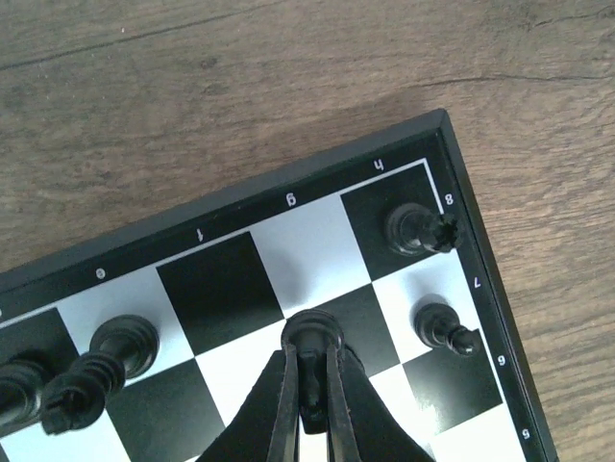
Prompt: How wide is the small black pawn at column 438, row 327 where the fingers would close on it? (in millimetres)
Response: Approx. 13 mm

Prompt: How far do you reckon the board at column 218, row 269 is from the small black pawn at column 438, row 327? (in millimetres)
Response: Approx. 75 mm

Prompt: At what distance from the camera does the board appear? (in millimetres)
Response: Approx. 121 mm

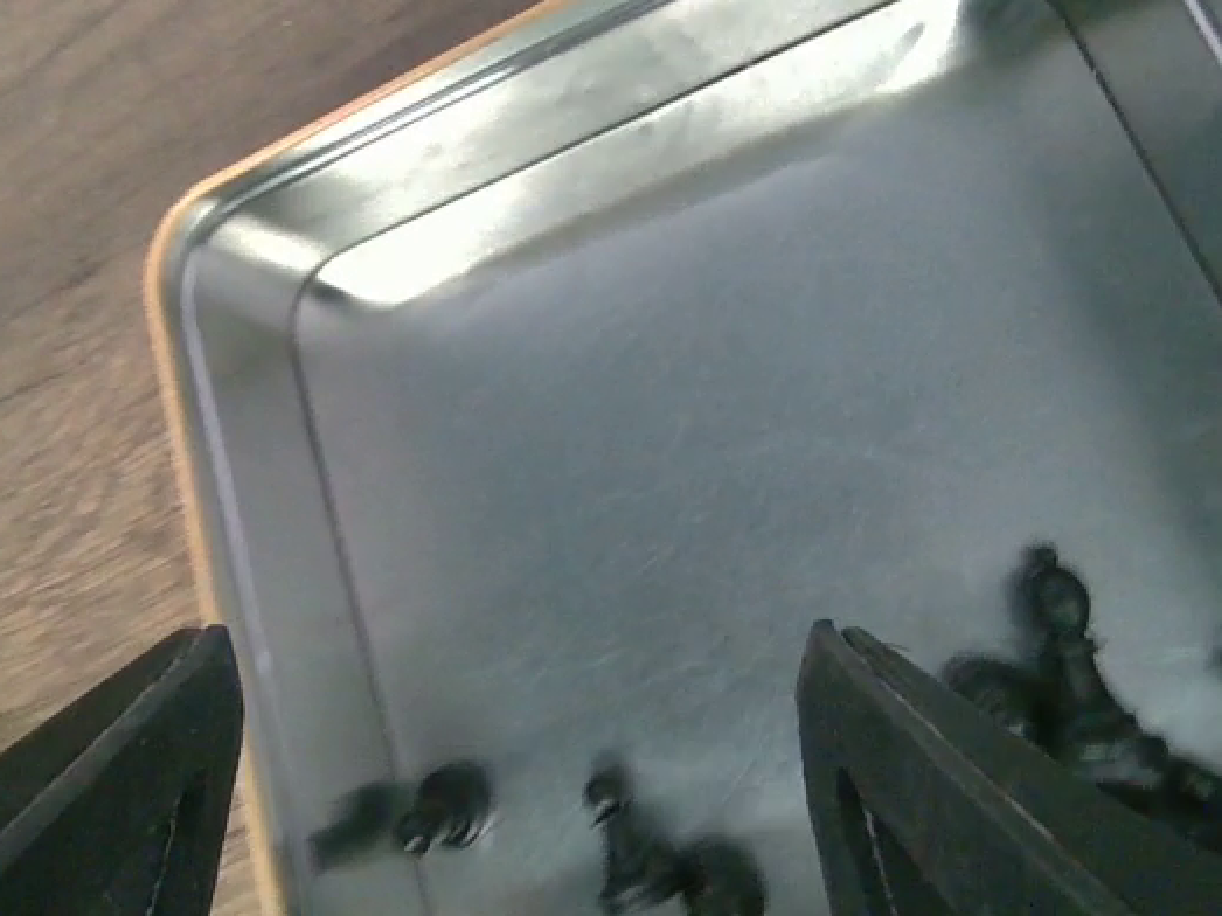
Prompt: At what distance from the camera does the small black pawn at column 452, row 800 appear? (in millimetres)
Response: Approx. 189 mm

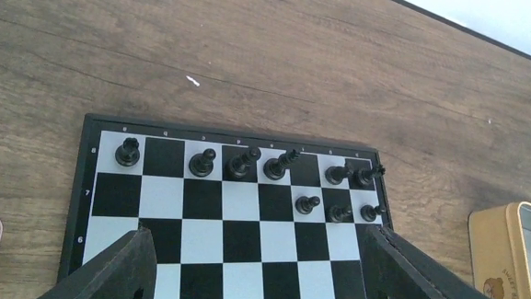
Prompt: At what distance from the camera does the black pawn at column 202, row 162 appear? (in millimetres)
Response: Approx. 290 mm

